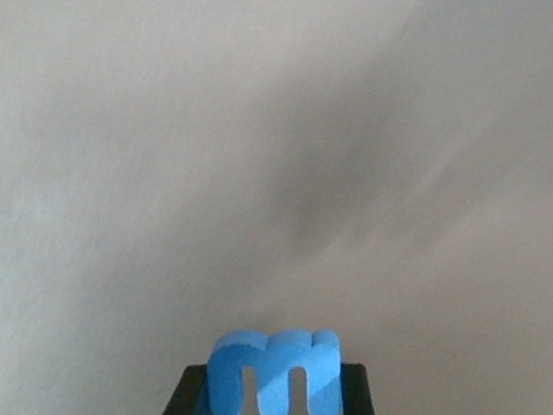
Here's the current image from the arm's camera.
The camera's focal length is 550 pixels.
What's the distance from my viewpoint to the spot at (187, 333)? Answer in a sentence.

The spot at (187, 333) is at a depth of 22.8 cm.

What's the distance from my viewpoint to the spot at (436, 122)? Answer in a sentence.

The spot at (436, 122) is at a depth of 19.7 cm.

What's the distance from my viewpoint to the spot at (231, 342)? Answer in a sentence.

The spot at (231, 342) is at a depth of 14.8 cm.

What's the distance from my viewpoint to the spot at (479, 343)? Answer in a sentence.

The spot at (479, 343) is at a depth of 23.3 cm.

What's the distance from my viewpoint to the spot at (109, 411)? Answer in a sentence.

The spot at (109, 411) is at a depth of 24.2 cm.

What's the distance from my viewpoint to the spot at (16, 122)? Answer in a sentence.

The spot at (16, 122) is at a depth of 19.6 cm.

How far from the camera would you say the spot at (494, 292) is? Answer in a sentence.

Looking through the camera, the spot at (494, 292) is about 22.4 cm away.

